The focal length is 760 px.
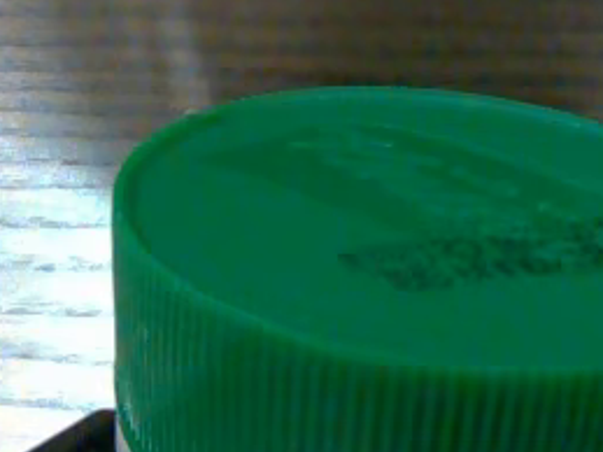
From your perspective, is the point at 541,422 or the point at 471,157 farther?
the point at 471,157

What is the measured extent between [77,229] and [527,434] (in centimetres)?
8.2

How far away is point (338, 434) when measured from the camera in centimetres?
6.6

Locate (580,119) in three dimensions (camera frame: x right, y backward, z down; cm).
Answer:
(3.9, -10.2, -1.5)

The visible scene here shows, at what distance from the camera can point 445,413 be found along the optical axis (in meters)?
0.064

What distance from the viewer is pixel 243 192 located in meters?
0.087

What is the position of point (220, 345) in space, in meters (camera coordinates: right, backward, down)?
(-0.007, -0.069, 0.010)

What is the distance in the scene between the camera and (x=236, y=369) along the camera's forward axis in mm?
69

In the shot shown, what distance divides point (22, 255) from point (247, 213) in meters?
0.059

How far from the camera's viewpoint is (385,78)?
0.107 meters

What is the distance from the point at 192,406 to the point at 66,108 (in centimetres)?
6.0

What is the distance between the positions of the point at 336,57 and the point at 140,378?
52 mm

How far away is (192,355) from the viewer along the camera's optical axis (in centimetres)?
7.1

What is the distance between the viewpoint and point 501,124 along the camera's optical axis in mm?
100

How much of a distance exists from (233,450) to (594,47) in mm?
72

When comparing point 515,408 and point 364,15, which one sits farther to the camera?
point 364,15

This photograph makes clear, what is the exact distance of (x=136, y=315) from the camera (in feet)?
0.255

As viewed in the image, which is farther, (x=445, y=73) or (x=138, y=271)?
(x=445, y=73)

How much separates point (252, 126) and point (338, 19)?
20 millimetres

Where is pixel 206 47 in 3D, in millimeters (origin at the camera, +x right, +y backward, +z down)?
(-13, -109, -25)

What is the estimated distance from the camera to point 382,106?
0.335 ft
